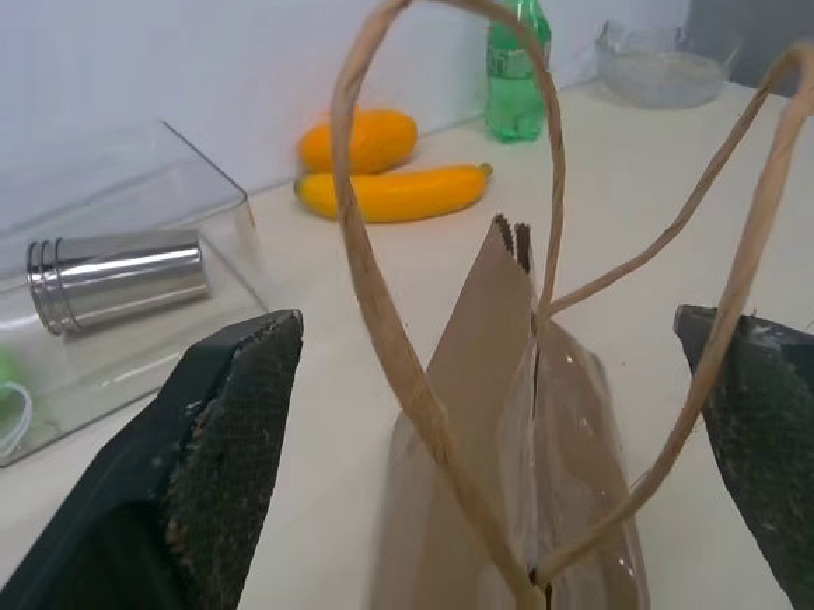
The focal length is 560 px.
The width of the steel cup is 5.3 cm.
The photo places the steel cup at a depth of 34.3 cm.
